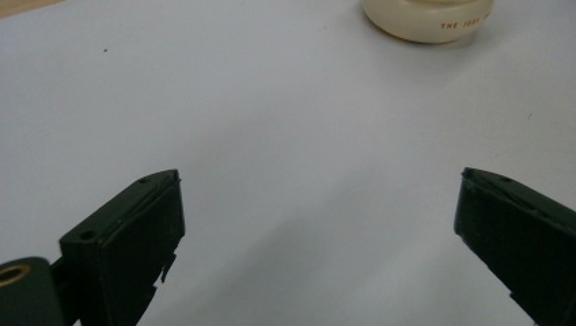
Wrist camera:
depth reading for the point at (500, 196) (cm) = 7.4
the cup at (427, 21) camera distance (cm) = 20.9
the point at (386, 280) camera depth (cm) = 13.7
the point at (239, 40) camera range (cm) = 23.7
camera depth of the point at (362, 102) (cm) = 19.8
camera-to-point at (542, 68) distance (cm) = 21.7
